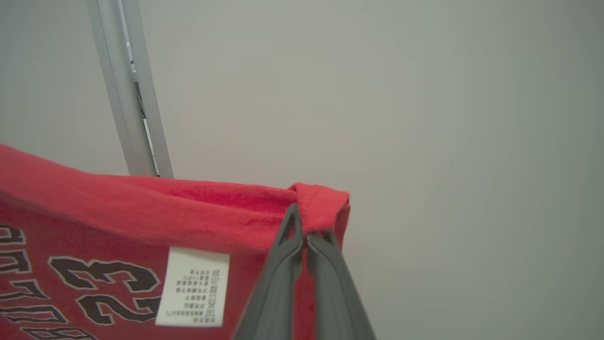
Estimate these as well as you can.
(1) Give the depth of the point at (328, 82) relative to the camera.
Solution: ~31.0cm.
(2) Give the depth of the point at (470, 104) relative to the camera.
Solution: ~29.6cm.
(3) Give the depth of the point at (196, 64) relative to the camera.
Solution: ~33.0cm.
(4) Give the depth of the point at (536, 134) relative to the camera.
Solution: ~28.7cm.
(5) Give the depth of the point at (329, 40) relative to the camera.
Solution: ~29.3cm.
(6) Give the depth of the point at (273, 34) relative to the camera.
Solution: ~30.2cm.
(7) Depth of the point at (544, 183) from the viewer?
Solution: ~30.0cm.
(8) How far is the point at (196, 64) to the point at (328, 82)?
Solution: ~19.1cm.
